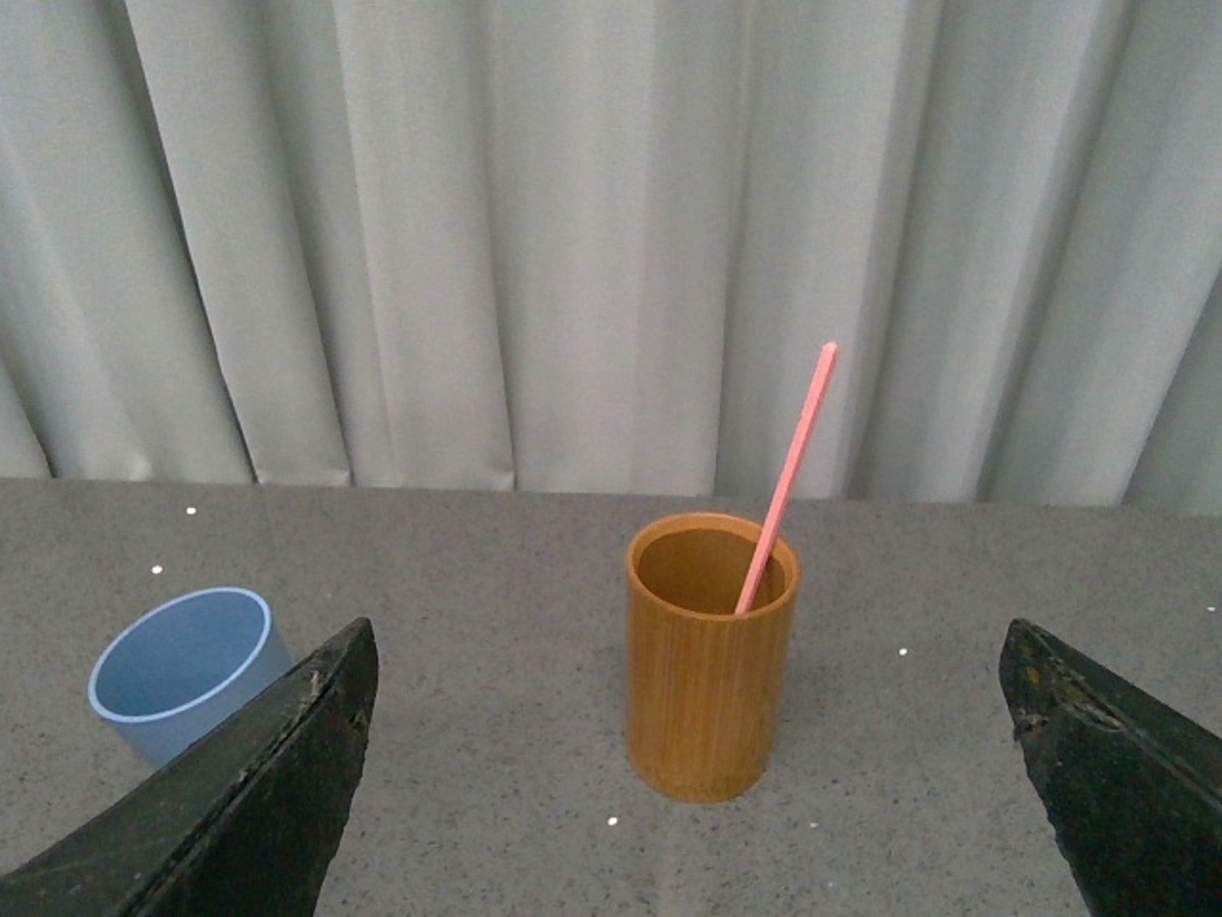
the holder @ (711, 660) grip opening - 7.6 centimetres
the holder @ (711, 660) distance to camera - 34.3 centimetres
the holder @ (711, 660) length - 14.8 centimetres
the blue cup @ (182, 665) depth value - 37.8 centimetres
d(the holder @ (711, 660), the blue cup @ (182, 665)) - 26.3 centimetres
